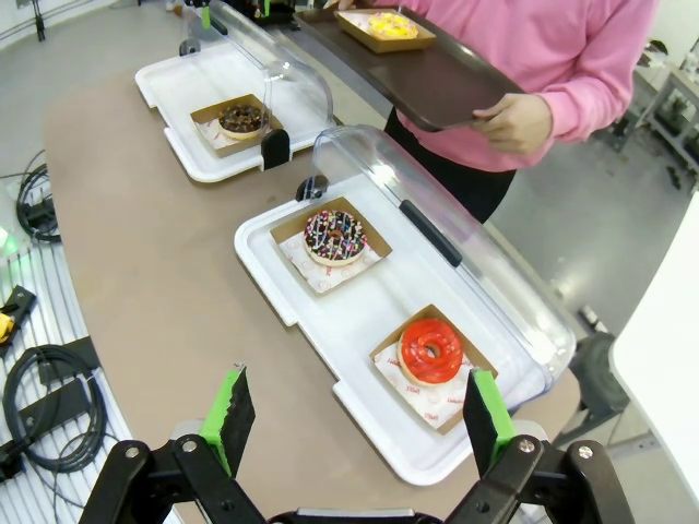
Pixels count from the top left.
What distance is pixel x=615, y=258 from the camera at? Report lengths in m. Looks like 2.134 meters.
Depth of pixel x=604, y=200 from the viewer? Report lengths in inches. Close to 95.8 inches.
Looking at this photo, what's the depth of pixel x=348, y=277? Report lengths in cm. About 57.0 centimeters.
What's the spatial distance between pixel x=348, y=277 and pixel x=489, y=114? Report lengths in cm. Straight line: 30.4 centimeters.
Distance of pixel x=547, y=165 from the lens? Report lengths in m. Close to 2.476 meters.
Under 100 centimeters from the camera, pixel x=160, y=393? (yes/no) Yes.
